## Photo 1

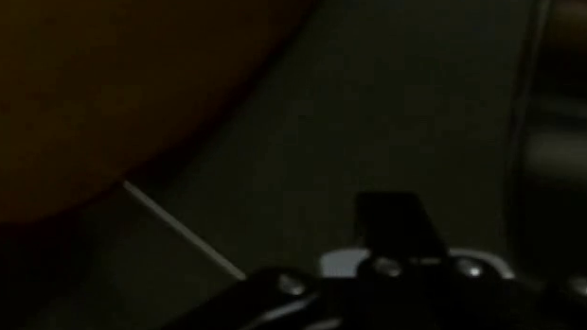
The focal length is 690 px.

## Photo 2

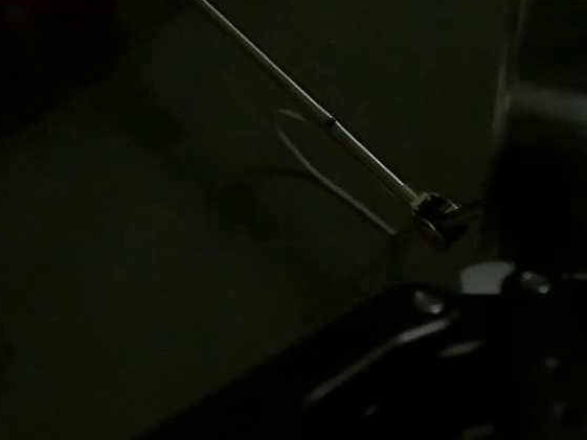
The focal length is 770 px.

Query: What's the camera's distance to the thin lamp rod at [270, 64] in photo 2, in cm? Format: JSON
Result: {"answer_cm": 86.2}
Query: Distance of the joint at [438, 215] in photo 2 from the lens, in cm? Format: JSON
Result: {"answer_cm": 71.4}
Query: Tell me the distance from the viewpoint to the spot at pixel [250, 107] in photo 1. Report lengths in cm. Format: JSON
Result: {"answer_cm": 101.0}
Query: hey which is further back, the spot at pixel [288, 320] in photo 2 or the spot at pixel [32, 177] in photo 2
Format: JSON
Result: {"answer": "spot at pixel [32, 177] in photo 2"}
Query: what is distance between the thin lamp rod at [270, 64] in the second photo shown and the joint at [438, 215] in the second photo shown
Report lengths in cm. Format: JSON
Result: {"answer_cm": 27.8}
